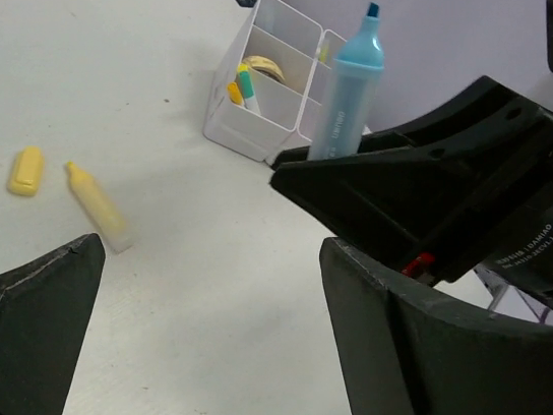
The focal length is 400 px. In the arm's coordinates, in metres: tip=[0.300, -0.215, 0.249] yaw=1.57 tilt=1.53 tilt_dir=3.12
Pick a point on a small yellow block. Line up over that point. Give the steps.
Small yellow block: at (29, 163)
Where the gripper would land: (76, 373)
Offset right in the picture ≈ -0.084 m
Offset up in the picture ≈ 0.164 m
Picture right, in the arm's axes = (cos(yaw), sin(yaw)) = (cos(1.57), sin(1.57)) = (0.001, 1.000)
Picture up, in the arm's axes = (-sin(yaw), cos(yaw)) = (-1.000, 0.001)
Move = offset right × picture right + offset up × picture up = -0.084 × (0.001, 1.000) + 0.164 × (-1.000, 0.001) = (-0.164, -0.084) m
Target = tip + move = (0.300, -0.215) + (-0.164, -0.084) = (0.136, -0.299) m
Distance to move = √((-0.164)² + (-0.084)²) = 0.184 m
Lined up already (within 0.02 m)? 0.184 ≥ 0.02, so no
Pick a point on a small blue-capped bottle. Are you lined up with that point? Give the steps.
Small blue-capped bottle: at (348, 99)
Where the gripper would land: (76, 373)
Offset right in the picture ≈ 0.051 m
Offset up in the picture ≈ 0.074 m
Picture right, in the arm's axes = (cos(yaw), sin(yaw)) = (cos(1.57), sin(1.57)) = (0.001, 1.000)
Picture up, in the arm's axes = (-sin(yaw), cos(yaw)) = (-1.000, 0.001)
Move = offset right × picture right + offset up × picture up = 0.051 × (0.001, 1.000) + 0.074 × (-1.000, 0.001) = (-0.074, 0.051) m
Target = tip + move = (0.300, -0.215) + (-0.074, 0.051) = (0.226, -0.164) m
Distance to move = √((-0.074)² + 0.051²) = 0.090 m
Lined up (within 0.02 m)? 0.090 ≥ 0.02, so no
